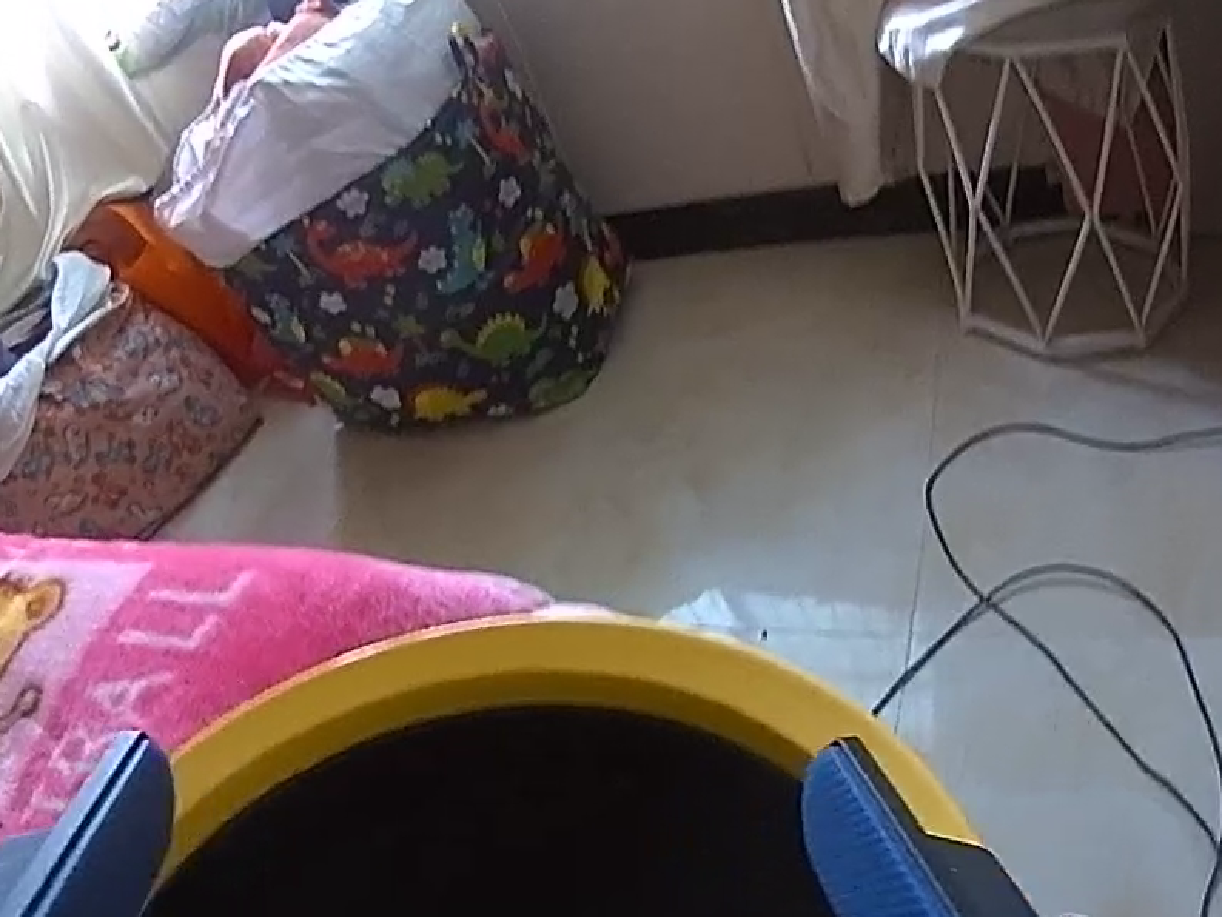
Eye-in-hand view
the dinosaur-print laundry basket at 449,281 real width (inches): 19.9
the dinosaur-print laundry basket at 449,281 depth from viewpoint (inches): 47.1
